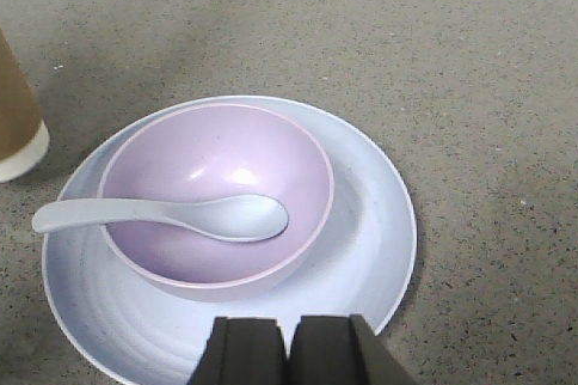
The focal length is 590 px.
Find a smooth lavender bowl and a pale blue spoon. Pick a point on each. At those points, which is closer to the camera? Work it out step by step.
Smooth lavender bowl: pixel (206, 163), depth ≈ 39.1 cm
Pale blue spoon: pixel (163, 215), depth ≈ 33.3 cm
Depths: 33.3 < 39.1
Closer: pale blue spoon
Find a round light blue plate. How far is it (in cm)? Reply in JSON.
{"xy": [371, 234], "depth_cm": 37.5}
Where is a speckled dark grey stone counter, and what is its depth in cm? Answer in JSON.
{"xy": [503, 78], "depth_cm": 47.9}
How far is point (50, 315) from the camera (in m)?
0.361
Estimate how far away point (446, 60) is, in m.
0.495
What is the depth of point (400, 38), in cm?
51.5
